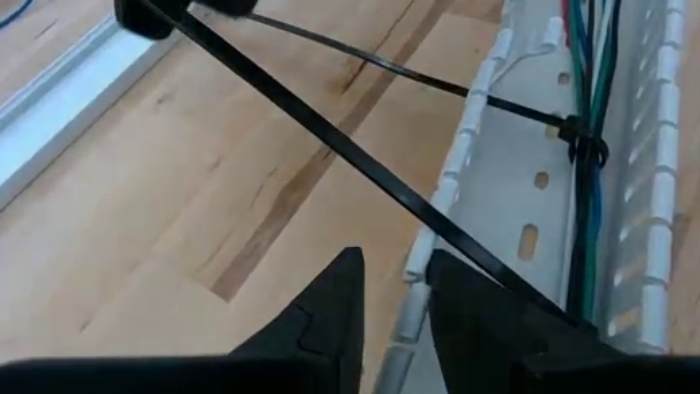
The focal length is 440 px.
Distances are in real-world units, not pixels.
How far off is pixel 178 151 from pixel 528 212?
152mm

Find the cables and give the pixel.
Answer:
(587,27)

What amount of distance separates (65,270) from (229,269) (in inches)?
2.87

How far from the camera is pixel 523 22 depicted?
0.18 meters

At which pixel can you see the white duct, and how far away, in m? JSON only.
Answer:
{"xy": [515, 189], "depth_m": 0.152}

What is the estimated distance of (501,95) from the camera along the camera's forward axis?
0.565ft

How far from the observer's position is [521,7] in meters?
0.19

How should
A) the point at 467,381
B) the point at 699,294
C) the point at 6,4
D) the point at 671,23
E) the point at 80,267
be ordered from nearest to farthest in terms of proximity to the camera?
the point at 467,381 → the point at 699,294 → the point at 671,23 → the point at 80,267 → the point at 6,4

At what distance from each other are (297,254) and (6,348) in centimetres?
11.6

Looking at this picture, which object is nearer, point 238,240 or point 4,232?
point 238,240

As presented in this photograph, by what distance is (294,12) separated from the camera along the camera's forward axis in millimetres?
239

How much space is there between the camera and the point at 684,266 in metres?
0.13

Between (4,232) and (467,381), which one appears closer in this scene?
(467,381)

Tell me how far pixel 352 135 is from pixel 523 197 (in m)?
0.07

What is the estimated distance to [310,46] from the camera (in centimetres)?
22.1

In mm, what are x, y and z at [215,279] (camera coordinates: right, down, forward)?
(-50, 31, 163)

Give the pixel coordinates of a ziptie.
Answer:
(333,141)

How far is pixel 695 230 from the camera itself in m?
0.14

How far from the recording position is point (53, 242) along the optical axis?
0.19 m

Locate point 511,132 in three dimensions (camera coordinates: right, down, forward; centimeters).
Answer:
(6.1, -2.4, 16.3)
